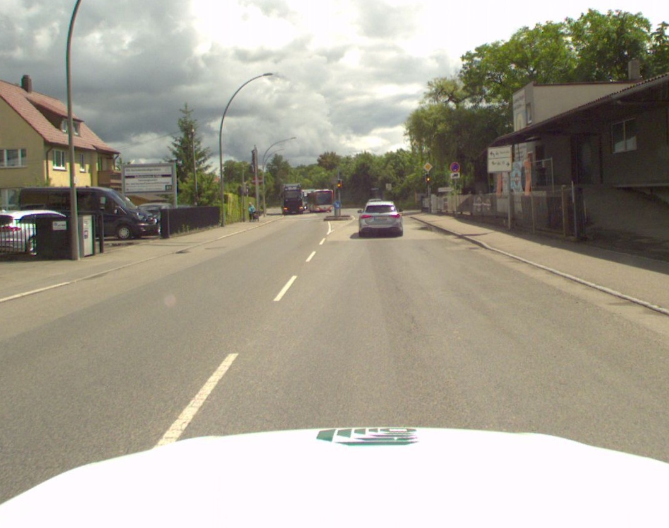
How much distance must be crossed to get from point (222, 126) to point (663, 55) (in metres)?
30.5

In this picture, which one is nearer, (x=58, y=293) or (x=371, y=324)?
(x=371, y=324)

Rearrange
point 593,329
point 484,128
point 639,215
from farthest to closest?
point 484,128, point 639,215, point 593,329

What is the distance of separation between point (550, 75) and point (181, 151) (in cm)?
2819

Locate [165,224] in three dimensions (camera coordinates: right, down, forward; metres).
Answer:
(-7.73, -1.88, 28.44)

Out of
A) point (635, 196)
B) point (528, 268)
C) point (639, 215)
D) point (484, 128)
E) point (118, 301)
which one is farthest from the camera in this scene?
point (484, 128)

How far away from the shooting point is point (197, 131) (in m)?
47.7

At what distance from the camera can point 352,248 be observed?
64.7ft

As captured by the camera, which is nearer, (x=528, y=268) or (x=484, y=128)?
(x=528, y=268)

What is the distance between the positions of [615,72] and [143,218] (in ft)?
120

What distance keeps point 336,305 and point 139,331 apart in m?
2.76

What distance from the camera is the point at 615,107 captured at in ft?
62.8

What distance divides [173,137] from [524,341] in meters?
44.5

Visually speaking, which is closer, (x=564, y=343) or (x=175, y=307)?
(x=564, y=343)

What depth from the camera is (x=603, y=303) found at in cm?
874

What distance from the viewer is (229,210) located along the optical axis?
42.3m

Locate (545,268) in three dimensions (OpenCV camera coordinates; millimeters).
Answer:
(4475, 73, 12797)

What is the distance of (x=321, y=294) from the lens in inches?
397

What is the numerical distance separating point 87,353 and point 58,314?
3.29 meters

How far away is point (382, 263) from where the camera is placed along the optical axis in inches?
589

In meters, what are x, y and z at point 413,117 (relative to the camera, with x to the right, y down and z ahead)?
(7.02, -12.77, 52.40)

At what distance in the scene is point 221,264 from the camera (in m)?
16.0

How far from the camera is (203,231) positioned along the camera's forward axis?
115ft
